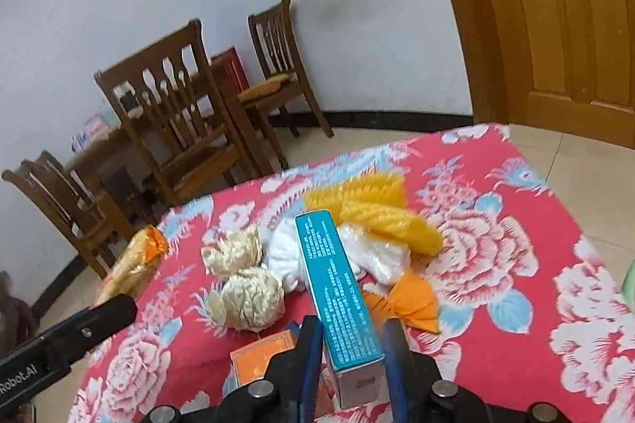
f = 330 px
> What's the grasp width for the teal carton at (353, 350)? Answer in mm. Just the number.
20
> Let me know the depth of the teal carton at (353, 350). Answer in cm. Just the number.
11.5
